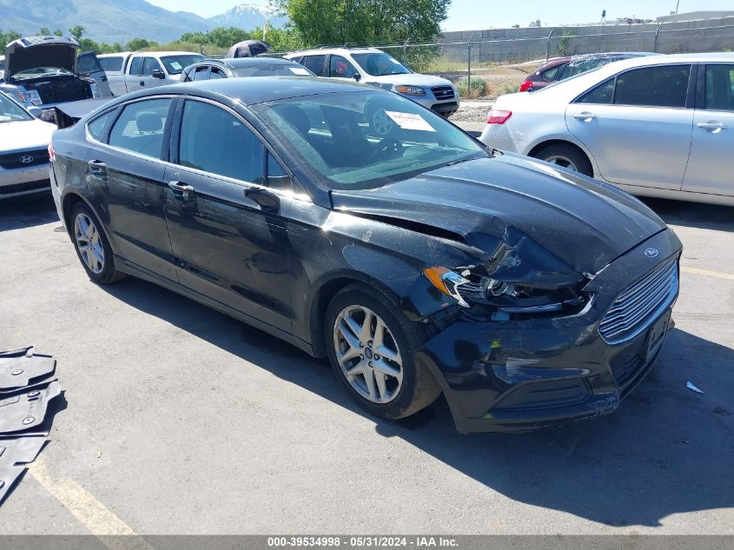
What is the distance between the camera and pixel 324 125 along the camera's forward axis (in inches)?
163

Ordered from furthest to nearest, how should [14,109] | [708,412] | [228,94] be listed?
[14,109] → [228,94] → [708,412]

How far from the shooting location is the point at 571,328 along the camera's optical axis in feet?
9.54

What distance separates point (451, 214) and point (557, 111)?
443 centimetres

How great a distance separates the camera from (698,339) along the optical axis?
14.2 feet

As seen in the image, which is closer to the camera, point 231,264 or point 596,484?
point 596,484

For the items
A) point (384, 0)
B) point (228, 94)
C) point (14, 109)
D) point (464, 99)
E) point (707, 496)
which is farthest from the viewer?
point (384, 0)

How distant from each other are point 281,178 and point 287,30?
92.8ft

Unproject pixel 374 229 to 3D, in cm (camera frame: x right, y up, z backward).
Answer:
(4, 23, -334)

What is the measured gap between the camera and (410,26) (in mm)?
30484

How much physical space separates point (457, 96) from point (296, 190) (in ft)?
36.0

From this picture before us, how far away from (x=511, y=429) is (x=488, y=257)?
0.80 metres

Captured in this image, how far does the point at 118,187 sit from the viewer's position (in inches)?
193

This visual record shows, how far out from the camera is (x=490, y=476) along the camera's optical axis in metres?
3.11

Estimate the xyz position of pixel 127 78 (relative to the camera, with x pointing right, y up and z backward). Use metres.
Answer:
(-6.92, 5.67, -18.70)

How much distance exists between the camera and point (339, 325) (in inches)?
139

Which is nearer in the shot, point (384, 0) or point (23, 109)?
point (23, 109)

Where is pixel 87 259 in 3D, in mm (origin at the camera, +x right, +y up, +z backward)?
(-2473, 138, -5730)

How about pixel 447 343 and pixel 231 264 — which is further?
pixel 231 264

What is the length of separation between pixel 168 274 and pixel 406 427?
223cm

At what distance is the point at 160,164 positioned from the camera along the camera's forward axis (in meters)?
4.56

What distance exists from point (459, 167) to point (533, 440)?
68.6 inches

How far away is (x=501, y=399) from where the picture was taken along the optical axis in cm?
295
